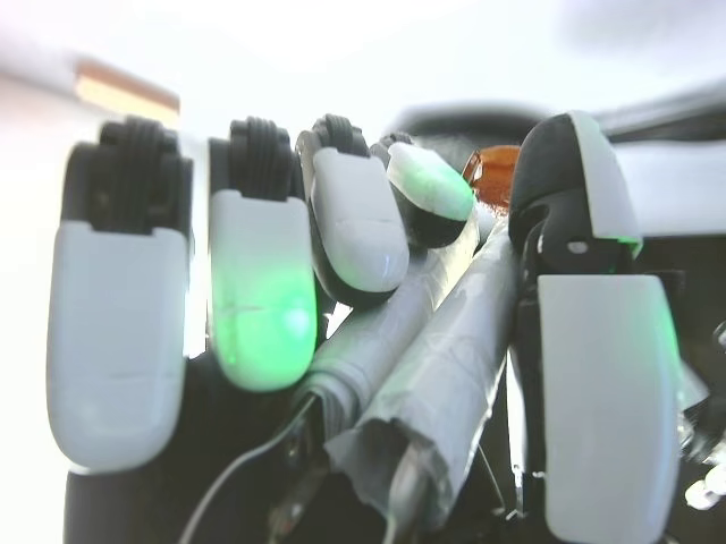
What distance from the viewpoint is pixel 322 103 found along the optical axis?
10.79 inches
